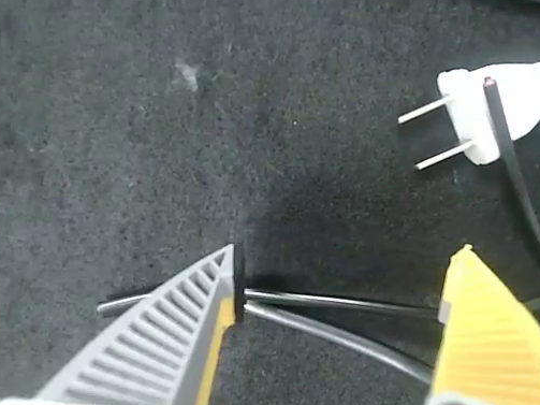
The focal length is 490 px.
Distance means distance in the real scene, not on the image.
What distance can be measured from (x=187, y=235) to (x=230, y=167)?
0.91 inches

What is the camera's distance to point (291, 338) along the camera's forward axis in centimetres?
14.3

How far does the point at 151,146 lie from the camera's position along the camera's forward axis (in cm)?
13.2

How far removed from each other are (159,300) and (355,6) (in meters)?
0.086

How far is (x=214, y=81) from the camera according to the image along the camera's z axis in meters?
0.128

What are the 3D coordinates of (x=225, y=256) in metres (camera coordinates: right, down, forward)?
(-0.011, 0.013, 0.119)

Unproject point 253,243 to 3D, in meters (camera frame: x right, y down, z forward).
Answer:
(-0.005, 0.011, 0.137)

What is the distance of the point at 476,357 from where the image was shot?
0.090 m

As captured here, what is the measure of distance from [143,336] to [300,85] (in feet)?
0.240

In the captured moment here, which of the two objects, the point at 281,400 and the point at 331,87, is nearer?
the point at 331,87

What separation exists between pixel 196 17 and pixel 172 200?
0.161 feet

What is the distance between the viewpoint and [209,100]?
129mm

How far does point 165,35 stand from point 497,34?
85 millimetres

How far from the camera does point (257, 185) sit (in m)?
0.133

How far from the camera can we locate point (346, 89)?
0.127m

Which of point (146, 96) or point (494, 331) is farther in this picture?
point (146, 96)

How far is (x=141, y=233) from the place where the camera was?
0.452ft

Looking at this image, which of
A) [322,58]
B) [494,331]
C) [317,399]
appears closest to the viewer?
[494,331]

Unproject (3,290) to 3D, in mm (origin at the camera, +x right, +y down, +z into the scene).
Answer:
(-78, 26, 143)

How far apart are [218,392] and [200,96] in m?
0.087

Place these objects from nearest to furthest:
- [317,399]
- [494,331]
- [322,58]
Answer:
[494,331]
[322,58]
[317,399]

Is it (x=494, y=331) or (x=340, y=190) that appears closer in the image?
(x=494, y=331)

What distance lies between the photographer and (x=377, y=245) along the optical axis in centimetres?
13.6
